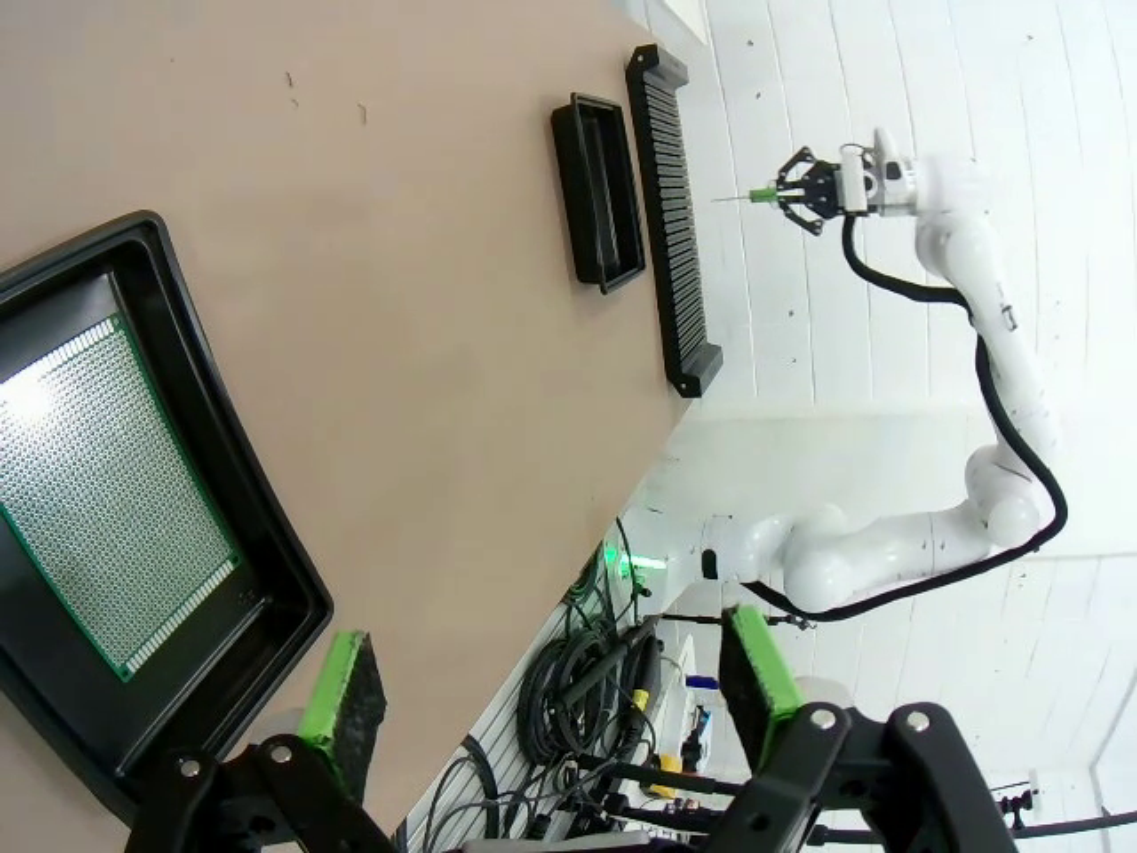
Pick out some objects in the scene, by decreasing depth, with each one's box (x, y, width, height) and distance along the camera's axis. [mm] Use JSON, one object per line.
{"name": "coiled black cable", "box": [517, 627, 99, 139], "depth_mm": 802}
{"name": "black slotted rack", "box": [625, 44, 98, 354], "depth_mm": 753}
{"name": "black plastic tray", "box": [551, 92, 94, 201], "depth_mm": 600}
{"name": "black plastic tray", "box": [0, 211, 332, 612], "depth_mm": 228}
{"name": "green perforated circuit board", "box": [0, 315, 238, 366], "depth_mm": 190}

